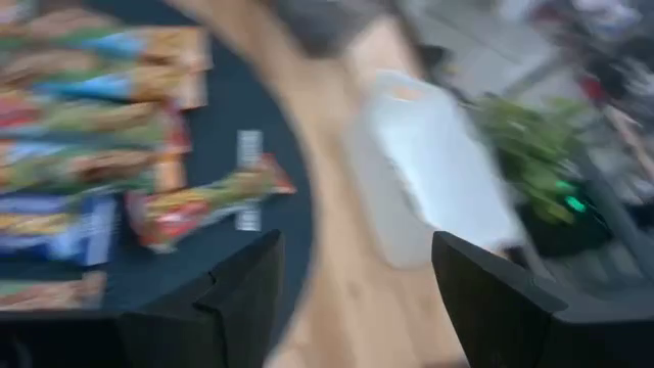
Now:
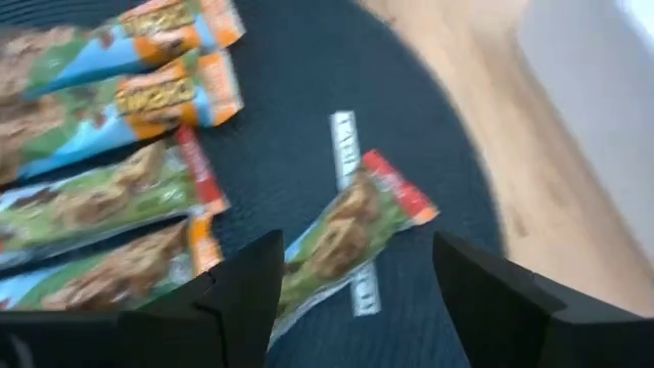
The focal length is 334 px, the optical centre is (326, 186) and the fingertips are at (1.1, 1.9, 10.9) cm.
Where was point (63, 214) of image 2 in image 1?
[84, 119]
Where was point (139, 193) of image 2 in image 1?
[134, 125]
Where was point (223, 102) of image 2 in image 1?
[195, 98]
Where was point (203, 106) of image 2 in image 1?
[183, 95]
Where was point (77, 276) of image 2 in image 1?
[90, 154]
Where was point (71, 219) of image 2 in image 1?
[87, 123]
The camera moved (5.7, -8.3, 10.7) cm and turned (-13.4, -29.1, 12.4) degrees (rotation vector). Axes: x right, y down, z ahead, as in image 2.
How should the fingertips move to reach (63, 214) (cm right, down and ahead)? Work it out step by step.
Same point in image 1: (84, 119)
Lens distortion: small
Corrected for the turn = (84, 119) rotated by (13.4, 29.1, -12.4) degrees = (265, 84)
Parallax in x = 265 − 63 = 202 px
Pixels from centre = 265 − 326 = -61 px
Depth = (focal length × move right − pixels from centre × move ahead) / parallax = (334 × 5.7 − (-61) × 10.7) / 202 = (1903.8 − (-652.7)) / 202 = 2556.5 / 202 = 12.7 cm
Right of the camera ≈ -10.2 cm
Down from the camera ≈ 1.0 cm
Offset = (right, down, depth) − fingertips = (-10.2, 1.0, 12.7) − (1.1, 1.9, 10.9) = (-11.3, -0.9, 1.8) cm
Between the fingers? no
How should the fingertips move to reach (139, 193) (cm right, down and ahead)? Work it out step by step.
Same point in image 1: (134, 125)
Lens distortion: small
Corrected for the turn = (134, 125) rotated by (13.4, 29.1, -12.4) degrees = (301, 76)
Parallax in x = 301 − 139 = 162 px
Pixels from centre = 301 − 326 = -25 px
Depth = (focal length × move right − pixels from centre × move ahead) / parallax = (334 × 5.7 − (-25) × 10.7) / 162 = (1903.8 − (-267.5)) / 162 = 2171.3 / 162 = 13.4 cm
Right of the camera = (x − centre x) × depth / focal length = (139 − 326) × 13.4 / 334 = -7.5 cm
Down from the camera = (y − centre y) × depth / focal length = (193 − 186) × 13.4 / 334 = 0.3 cm
Offset = (right, down, depth) − fingertips = (-7.5, 0.3, 13.4) − (1.1, 1.9, 10.9) = (-8.6, -1.6, 2.5) cm
Between the fingers? no
